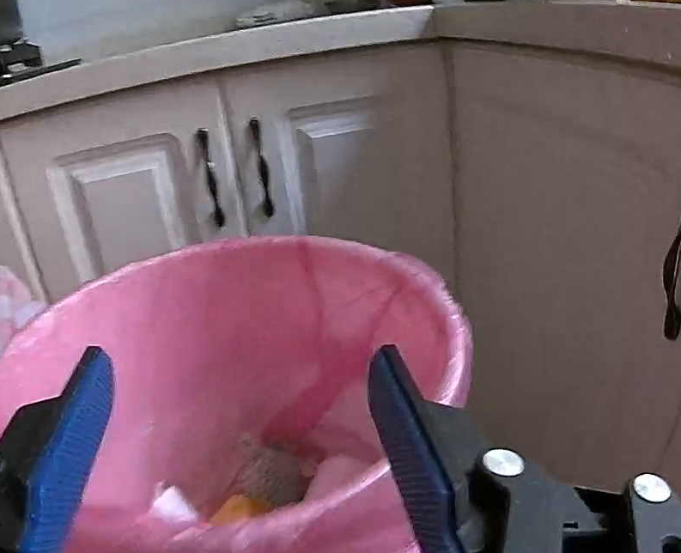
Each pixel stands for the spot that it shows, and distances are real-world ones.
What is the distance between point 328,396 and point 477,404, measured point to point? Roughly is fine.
roughly 51 cm

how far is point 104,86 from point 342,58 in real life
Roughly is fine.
roughly 29 cm

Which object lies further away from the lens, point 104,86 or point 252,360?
point 104,86

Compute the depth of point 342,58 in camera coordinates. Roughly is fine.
roughly 62 cm

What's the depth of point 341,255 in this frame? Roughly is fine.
roughly 32 cm

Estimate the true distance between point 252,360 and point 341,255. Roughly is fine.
roughly 11 cm

